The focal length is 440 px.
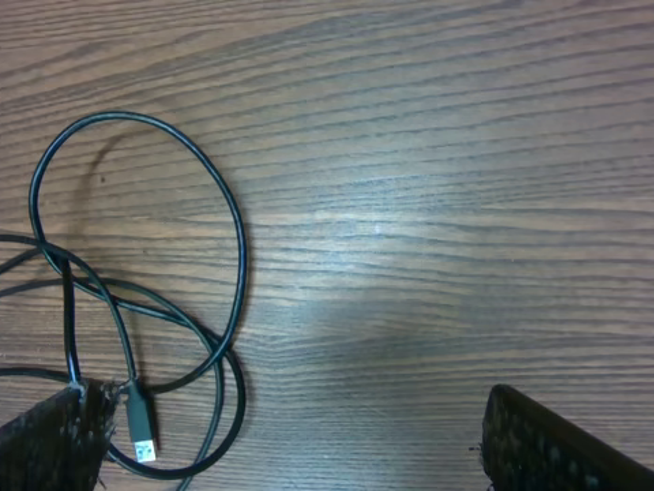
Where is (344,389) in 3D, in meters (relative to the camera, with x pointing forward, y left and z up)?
(0.255, -0.010, -0.082)

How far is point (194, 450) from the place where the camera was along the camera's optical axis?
262 millimetres

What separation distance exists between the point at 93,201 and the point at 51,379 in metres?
0.118

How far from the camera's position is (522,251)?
0.249 meters

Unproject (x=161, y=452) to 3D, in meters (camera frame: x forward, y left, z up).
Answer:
(0.264, 0.101, -0.126)

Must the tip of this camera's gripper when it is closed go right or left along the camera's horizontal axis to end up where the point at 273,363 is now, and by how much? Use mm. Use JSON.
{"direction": "left", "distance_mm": 26}

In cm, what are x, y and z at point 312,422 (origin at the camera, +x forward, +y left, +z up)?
(25.5, 0.8, -10.2)

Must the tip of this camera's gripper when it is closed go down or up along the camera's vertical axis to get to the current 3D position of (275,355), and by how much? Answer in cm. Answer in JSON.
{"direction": "down", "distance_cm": 3.0}

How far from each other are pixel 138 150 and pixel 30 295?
0.119 metres

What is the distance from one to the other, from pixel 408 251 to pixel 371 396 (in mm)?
85

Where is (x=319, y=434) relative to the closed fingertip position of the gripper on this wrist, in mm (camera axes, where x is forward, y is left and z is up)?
(160, -1, -74)

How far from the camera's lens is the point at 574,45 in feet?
0.826

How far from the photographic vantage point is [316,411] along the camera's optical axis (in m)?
0.256

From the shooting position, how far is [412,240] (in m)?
0.255

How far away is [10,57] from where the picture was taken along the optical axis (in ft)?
0.949

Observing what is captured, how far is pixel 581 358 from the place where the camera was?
0.243 m

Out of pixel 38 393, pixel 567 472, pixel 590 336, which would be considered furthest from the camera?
pixel 38 393

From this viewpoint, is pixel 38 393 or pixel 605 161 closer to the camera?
pixel 605 161

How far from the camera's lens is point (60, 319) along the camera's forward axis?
0.275 m

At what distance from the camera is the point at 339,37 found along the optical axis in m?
0.266

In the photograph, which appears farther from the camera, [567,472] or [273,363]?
[273,363]

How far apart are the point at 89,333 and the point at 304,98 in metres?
0.199

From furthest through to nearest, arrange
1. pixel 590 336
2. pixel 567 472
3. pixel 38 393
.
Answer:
pixel 38 393
pixel 590 336
pixel 567 472

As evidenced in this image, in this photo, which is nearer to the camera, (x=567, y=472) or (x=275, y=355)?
(x=567, y=472)

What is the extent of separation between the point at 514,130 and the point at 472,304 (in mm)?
100

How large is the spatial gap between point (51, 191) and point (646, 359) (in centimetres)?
36.4

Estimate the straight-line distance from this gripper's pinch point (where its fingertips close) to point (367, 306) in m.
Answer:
0.163
